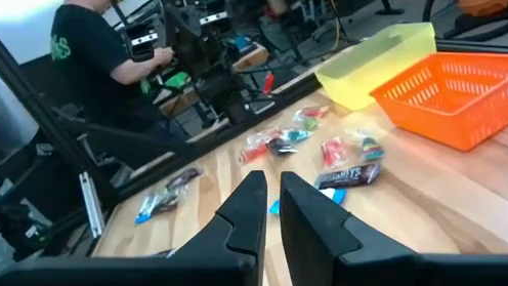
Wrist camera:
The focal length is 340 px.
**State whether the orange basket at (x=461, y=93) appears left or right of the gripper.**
Right.

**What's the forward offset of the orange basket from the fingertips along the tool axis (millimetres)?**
Roughly 329 mm.

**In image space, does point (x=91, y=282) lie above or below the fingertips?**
Below.

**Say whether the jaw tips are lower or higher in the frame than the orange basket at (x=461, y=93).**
Lower.

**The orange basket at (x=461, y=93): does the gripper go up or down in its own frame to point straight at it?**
Down.

